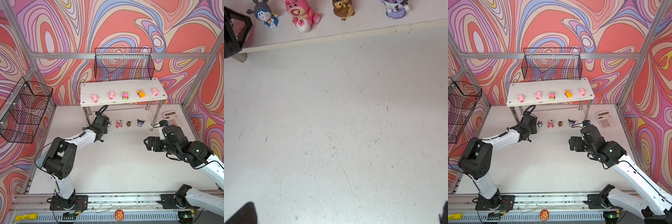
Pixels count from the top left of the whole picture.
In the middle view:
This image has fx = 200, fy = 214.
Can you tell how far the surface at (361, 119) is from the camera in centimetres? ~34.8 centimetres
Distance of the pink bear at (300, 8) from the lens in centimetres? ~30.8 centimetres
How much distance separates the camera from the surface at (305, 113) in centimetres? ~39.1 centimetres
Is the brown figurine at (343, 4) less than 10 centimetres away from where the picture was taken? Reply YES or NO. NO
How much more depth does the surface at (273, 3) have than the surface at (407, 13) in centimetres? ~10.6 centimetres
